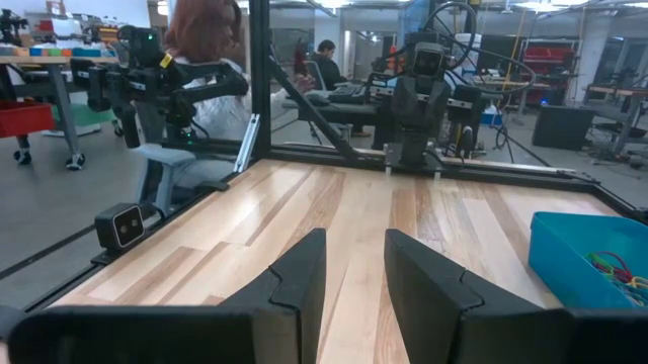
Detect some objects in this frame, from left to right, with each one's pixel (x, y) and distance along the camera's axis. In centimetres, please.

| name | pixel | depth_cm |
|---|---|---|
| red plastic bin | [16, 118] | 281.8 |
| black camera | [118, 226] | 39.7 |
| teal plastic bin | [560, 243] | 35.5 |

